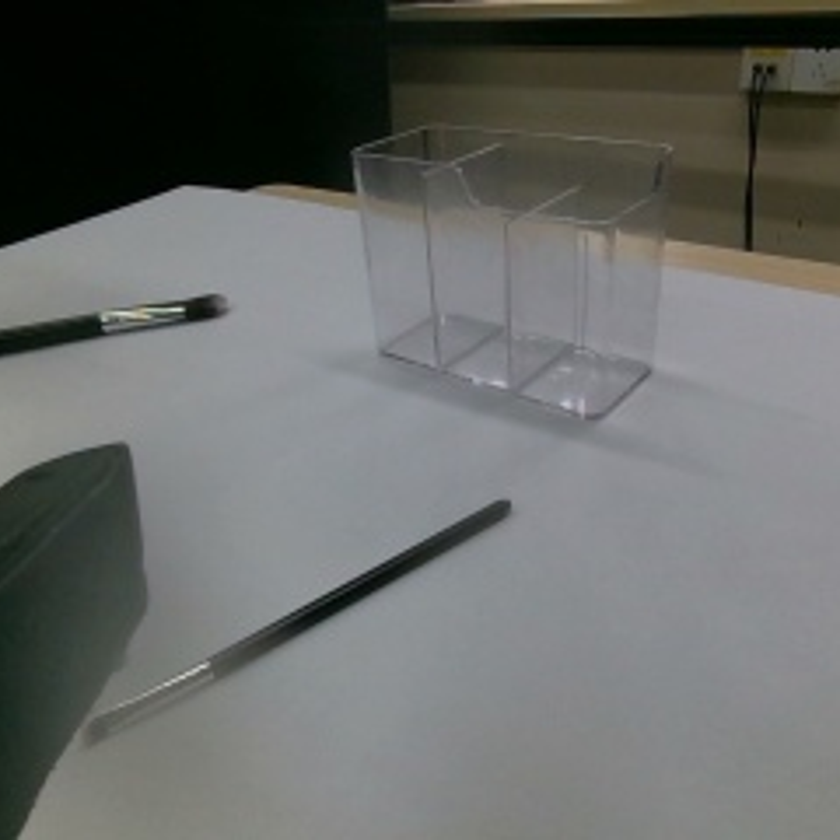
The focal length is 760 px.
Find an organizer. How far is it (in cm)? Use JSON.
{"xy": [509, 215], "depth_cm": 29.5}
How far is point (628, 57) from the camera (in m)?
1.445
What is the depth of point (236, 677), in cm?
21.9
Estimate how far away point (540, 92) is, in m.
1.572
